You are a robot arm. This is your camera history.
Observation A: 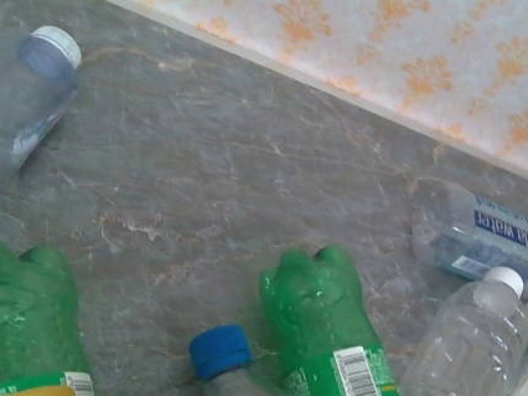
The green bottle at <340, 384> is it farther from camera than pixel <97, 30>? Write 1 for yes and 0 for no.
0
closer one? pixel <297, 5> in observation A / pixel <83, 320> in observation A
Pixel <83, 320> in observation A.
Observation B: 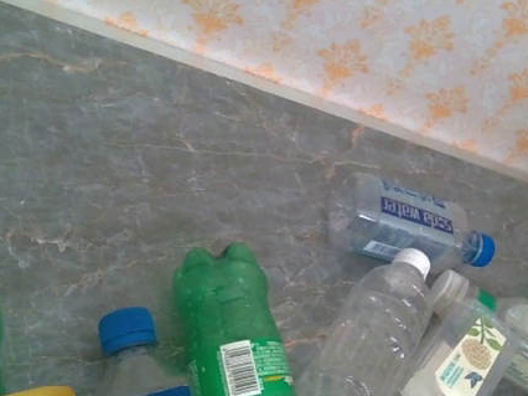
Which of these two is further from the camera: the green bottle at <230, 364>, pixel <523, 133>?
Pixel <523, 133>.
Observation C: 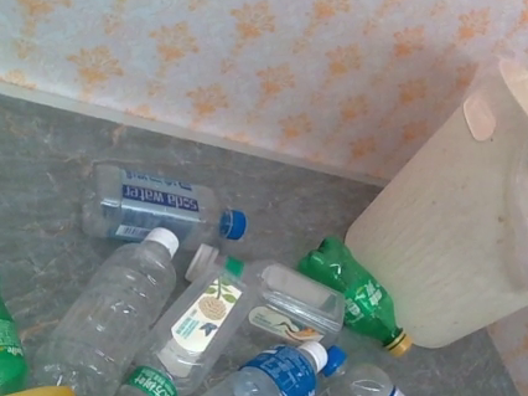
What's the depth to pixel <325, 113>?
Approx. 73.3 centimeters.
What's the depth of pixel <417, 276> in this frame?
Approx. 55.5 centimeters.
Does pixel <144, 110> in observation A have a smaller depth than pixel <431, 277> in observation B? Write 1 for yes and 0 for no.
1
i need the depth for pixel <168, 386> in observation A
Approx. 26.8 centimeters.
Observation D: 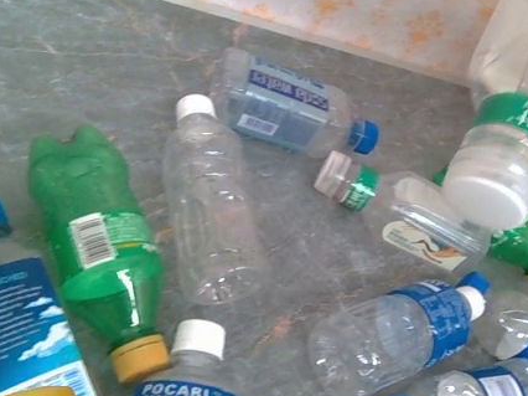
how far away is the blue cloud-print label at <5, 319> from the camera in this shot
Approx. 24.9 centimeters.
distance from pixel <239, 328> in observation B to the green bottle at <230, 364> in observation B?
Approx. 2.2 centimeters.
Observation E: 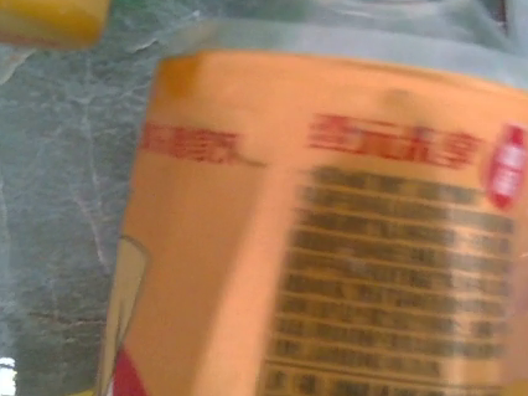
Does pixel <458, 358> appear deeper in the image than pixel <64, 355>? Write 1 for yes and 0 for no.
0
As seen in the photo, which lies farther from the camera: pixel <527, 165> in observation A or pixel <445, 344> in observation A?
Pixel <527, 165> in observation A.
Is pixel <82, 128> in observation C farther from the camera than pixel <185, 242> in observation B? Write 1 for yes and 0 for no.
1
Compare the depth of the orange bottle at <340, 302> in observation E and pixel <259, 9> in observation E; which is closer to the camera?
The orange bottle at <340, 302> in observation E.
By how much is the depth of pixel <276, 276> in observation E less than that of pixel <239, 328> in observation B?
23.1 centimeters.
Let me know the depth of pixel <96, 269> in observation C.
Approx. 45.7 centimeters.
